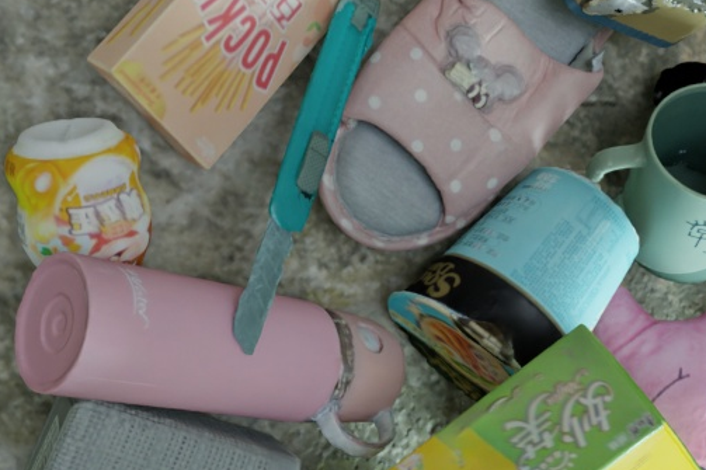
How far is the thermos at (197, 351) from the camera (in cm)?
64.2
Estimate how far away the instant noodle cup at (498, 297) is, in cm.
73.2
